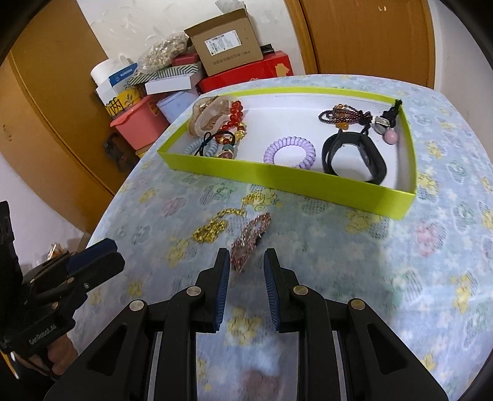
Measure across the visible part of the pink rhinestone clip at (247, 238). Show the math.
Actual size ≈ 1.6 cm
Opposite edges: (240, 234), (257, 245)
Apparent size = √((257 − 240)² + (245 − 234)²) = 20 px
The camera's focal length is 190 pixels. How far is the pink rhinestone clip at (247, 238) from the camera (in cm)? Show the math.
Distance = focal length × actual size / apparent size = 190 × 1.6 / 20 = 15.2 cm
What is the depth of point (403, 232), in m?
0.10
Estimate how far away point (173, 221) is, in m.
0.18
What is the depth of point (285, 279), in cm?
8.8
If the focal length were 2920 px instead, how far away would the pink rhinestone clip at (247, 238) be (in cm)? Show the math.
Distance = focal length × actual size / apparent size = 2920 × 1.6 / 20 = 233.6 cm
